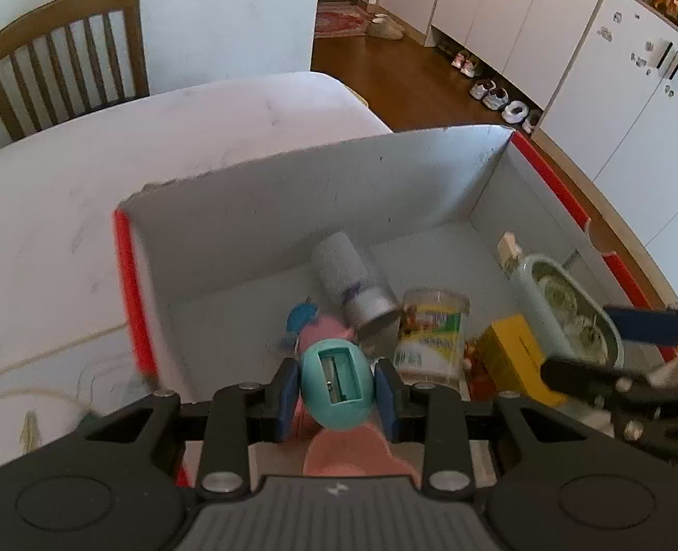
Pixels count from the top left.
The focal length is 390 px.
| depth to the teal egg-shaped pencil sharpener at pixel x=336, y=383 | 134mm |
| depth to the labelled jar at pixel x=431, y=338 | 217mm |
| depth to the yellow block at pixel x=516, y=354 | 225mm |
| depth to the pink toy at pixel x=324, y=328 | 238mm |
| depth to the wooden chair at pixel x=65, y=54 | 673mm |
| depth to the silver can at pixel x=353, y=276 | 249mm |
